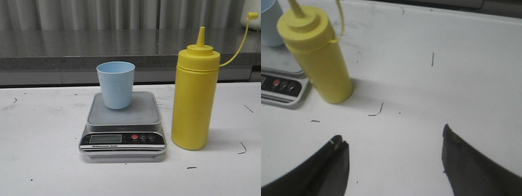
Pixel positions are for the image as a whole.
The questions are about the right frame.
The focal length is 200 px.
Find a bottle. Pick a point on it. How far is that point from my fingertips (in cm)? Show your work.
Where the fingertips would meet: pixel (395, 148), depth ~ 11.7 cm
Bottle: pixel (320, 57), depth ~ 25.7 cm
Ahead = object depth - fingertip depth = 25.7 - 11.7 = 14.0 cm
Right of the fingertips ~ -9.2 cm
Down from the fingertips ~ -7.8 cm
Straight-line distance = sqrt(ahead**2 + right**2 + down**2) = sqrt(14.0**2 + (-9.2)**2 + (-7.8)**2) = 18.5 cm
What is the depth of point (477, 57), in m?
0.429
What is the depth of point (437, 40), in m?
0.452
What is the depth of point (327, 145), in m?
0.097
